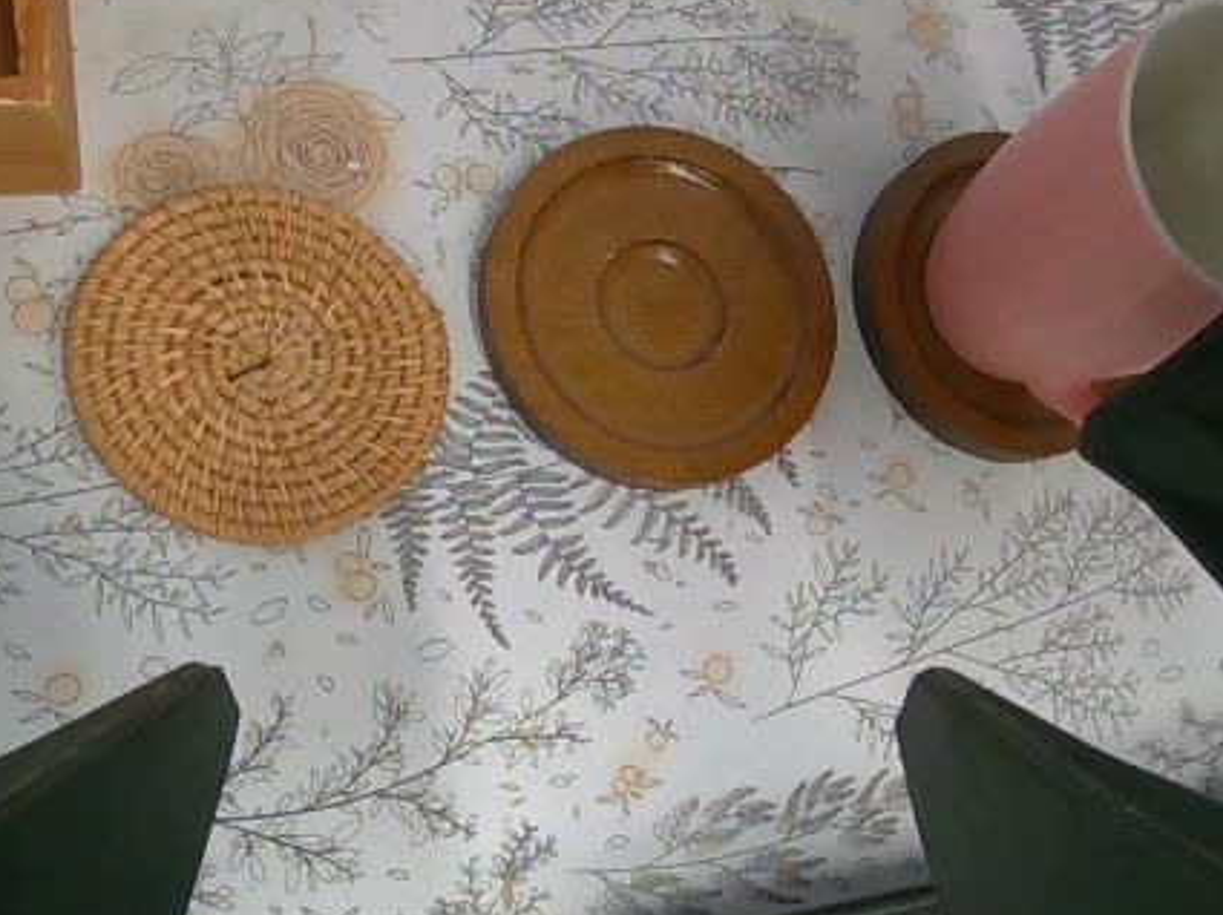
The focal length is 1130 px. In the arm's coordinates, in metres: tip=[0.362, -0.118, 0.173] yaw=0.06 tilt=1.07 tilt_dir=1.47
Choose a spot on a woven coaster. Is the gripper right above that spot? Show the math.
Woven coaster: at (254, 346)
Going straight down, the gripper lands at: (404, 718)
Error right in the image ~ -0.044 m
Error up in the image ~ 0.098 m
Image right, in the arm's axes = (cos(yaw), sin(yaw)) = (cos(0.06), sin(0.06)) = (0.998, 0.060)
Image up, in the arm's axes = (-sin(yaw), cos(yaw)) = (-0.060, 0.998)
Move = error right * image right + error up * image up = -0.044 * (0.998, 0.060) + 0.098 * (-0.060, 0.998) = (-0.050, 0.095) m
Target = tip + move = (0.362, -0.118) + (-0.050, 0.095) = (0.312, -0.023) m
Length of the move = sqrt((-0.050)**2 + 0.095**2) = 0.107 m
Lined up (within 0.02 m)? 0.107 >= 0.02, so no
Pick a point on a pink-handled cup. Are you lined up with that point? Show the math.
Pink-handled cup: at (1112, 231)
Going straight down, the gripper lands at: (404, 718)
Error right in the image ~ 0.151 m
Error up in the image ~ 0.113 m
Image right, in the arm's axes = (cos(yaw), sin(yaw)) = (cos(0.06), sin(0.06)) = (0.998, 0.060)
Image up, in the arm's axes = (-sin(yaw), cos(yaw)) = (-0.060, 0.998)
Move = error right * image right + error up * image up = 0.151 * (0.998, 0.060) + 0.113 * (-0.060, 0.998) = (0.144, 0.122) m
Target = tip + move = (0.362, -0.118) + (0.144, 0.122) = (0.506, 0.004) m
Length of the move = sqrt(0.144**2 + 0.122**2) = 0.189 m
Lined up (within 0.02 m)? 0.189 >= 0.02, so no
